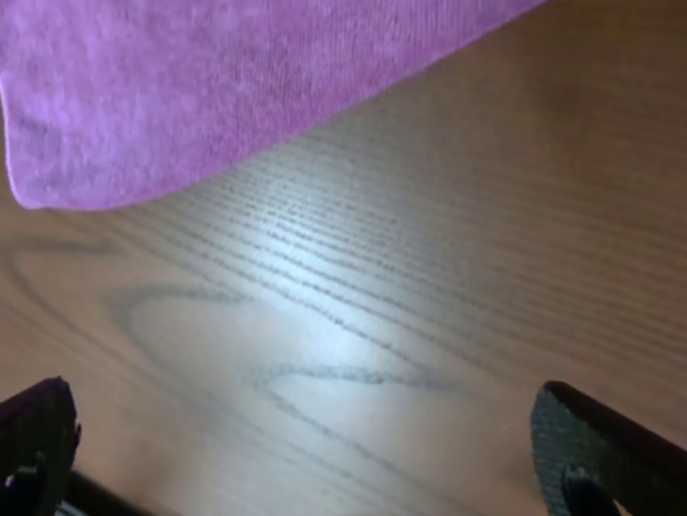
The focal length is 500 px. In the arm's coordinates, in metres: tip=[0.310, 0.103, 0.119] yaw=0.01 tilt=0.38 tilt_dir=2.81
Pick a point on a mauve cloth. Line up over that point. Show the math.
Mauve cloth: at (173, 63)
Where the gripper would land: (408, 234)
Gap right in the picture ≈ -0.110 m
Gap up in the picture ≈ 0.070 m
Picture right, in the arm's axes = (cos(yaw), sin(yaw)) = (cos(0.01), sin(0.01)) = (1.000, 0.010)
Picture up, in the arm's axes = (-sin(yaw), cos(yaw)) = (-0.010, 1.000)
Move = gap right * picture right + gap up * picture up = -0.110 * (1.000, 0.010) + 0.070 * (-0.010, 1.000) = (-0.111, 0.069) m
New position = tip + move = (0.310, 0.103) + (-0.111, 0.069) = (0.199, 0.172) m
Distance to move = sqrt((-0.111)^2 + 0.069^2) = 0.131 m
Already lined up (within 0.02 m)? 0.131 >= 0.02, so no
